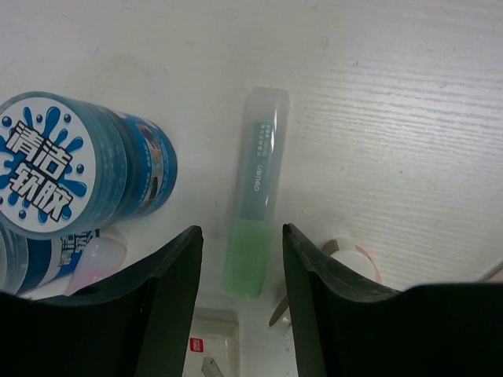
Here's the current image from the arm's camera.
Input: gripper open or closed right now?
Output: open
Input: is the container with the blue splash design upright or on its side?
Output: on its side
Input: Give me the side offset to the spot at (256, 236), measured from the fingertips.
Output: Right 0.3 inches
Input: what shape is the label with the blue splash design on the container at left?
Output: round
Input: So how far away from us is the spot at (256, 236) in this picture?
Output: 6.8 inches
